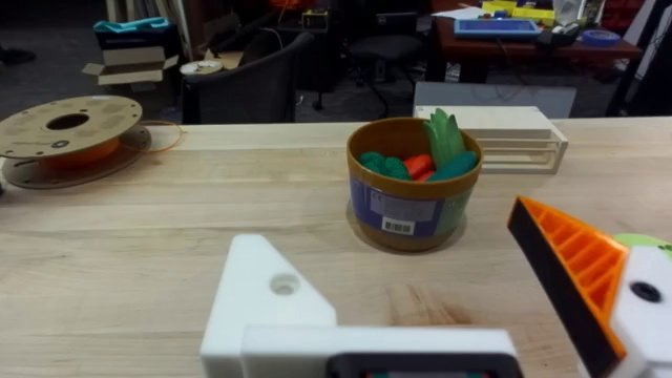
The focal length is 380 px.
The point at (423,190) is 91 millimeters above the tabletop.
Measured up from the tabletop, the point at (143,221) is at 0 millimeters.
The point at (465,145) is 90 millimeters above the tabletop.
